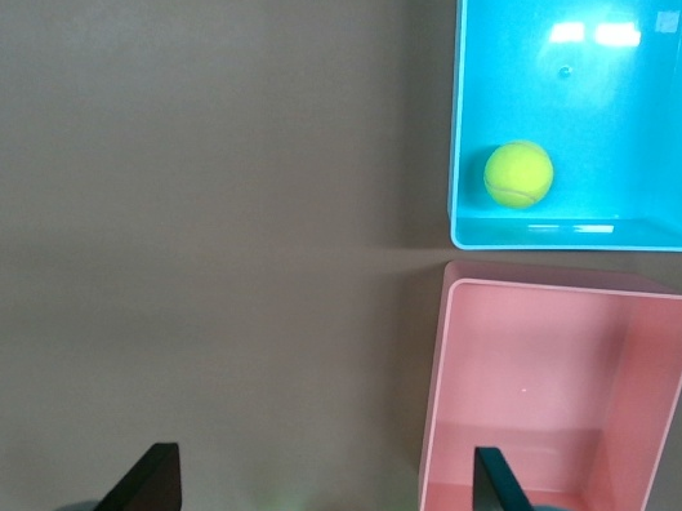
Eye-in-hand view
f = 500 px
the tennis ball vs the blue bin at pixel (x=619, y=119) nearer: The tennis ball.
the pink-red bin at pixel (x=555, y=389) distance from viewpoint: 59 centimeters.
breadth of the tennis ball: 6 centimeters.
